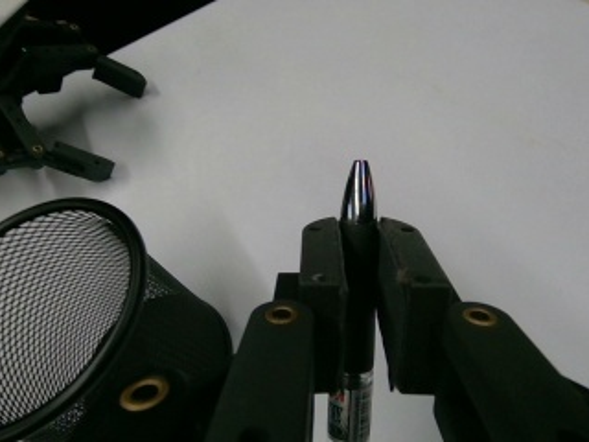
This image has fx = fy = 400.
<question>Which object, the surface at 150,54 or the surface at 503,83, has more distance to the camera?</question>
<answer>surface at 150,54</answer>
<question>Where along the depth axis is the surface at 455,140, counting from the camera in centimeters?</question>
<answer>26.5</answer>
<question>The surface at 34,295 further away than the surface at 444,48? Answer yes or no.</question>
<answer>No.</answer>
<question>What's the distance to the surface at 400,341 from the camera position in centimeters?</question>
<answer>7.4</answer>
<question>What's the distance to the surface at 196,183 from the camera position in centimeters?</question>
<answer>29.6</answer>
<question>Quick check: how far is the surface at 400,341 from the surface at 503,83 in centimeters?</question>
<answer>27.7</answer>
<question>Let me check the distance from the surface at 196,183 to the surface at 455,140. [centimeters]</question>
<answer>18.5</answer>
